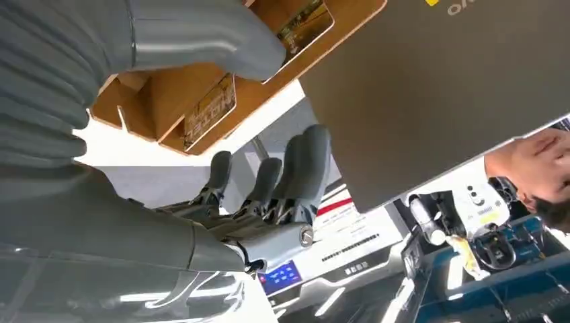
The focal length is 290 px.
Roughly how far is the cards @ (211, 111) from the point at (525, 43) in the actual scene? Measure in mm. A rough figure will do. Number only.

234

Let me check the distance from the point at (437, 70) to the point at (554, 104). Measure in mm. A rough figure will do. Number only.

81

In this picture, how far from the camera is the cards @ (211, 111)? Measure in mm. A rough figure will do. Number only.

195

Check which of the point at (554, 104) and the point at (494, 245) is farther from the camera.

point at (494, 245)

